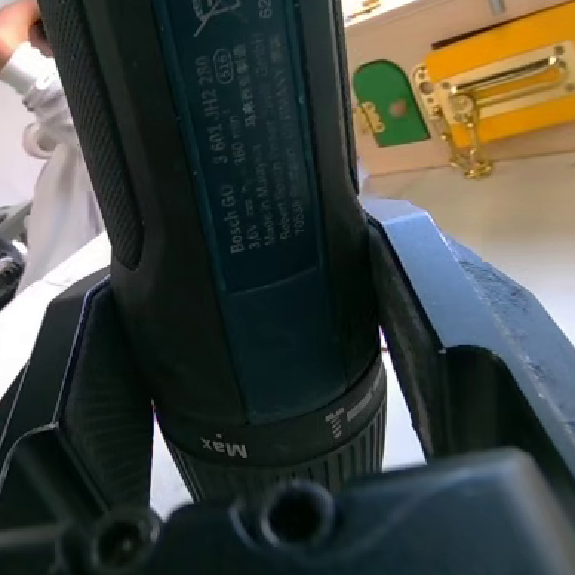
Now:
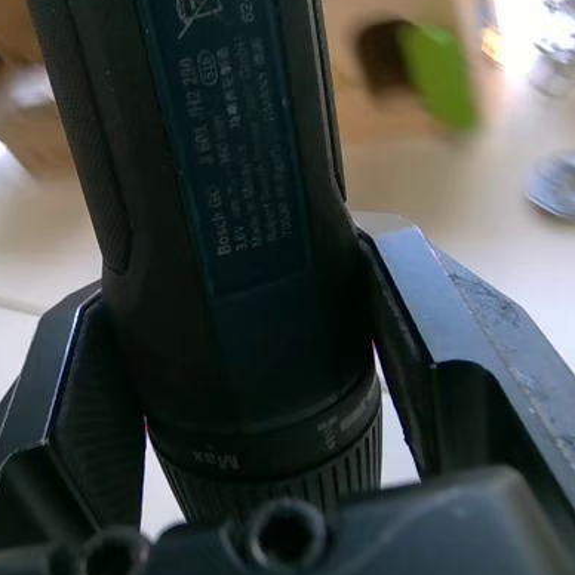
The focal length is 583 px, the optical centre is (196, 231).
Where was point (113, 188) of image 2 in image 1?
on the gripper
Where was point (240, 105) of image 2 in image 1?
moved
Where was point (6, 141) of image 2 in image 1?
hidden
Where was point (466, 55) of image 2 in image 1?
out of view
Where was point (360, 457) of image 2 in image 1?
on the gripper
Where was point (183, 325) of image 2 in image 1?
on the gripper
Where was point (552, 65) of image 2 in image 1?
out of view
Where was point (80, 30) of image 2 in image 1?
on the gripper
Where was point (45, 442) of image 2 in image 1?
on the gripper
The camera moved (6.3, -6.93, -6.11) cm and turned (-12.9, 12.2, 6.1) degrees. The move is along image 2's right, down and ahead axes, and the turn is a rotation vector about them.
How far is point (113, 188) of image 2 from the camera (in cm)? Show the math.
Same point in image 1: it moves with the camera, so can't triangulate
Depth ≈ 6.6 cm
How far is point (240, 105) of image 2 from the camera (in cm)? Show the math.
Same point in image 1: it moved, so can't triangulate
Depth ≈ 6.1 cm
